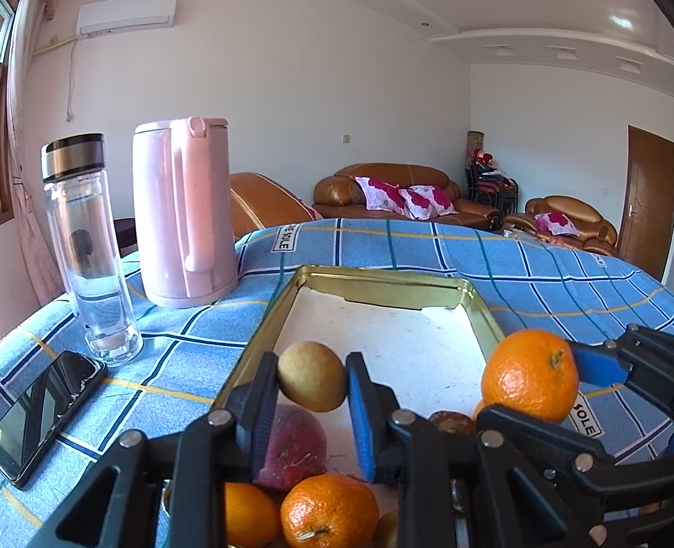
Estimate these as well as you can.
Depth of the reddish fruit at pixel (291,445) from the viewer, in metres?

0.122

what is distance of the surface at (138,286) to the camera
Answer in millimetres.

347

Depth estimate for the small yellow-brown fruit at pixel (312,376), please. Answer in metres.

0.102

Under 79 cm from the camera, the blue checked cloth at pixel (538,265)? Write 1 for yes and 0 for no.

1

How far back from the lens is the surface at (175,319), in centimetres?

29.6

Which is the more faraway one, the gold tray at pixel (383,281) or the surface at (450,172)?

surface at (450,172)

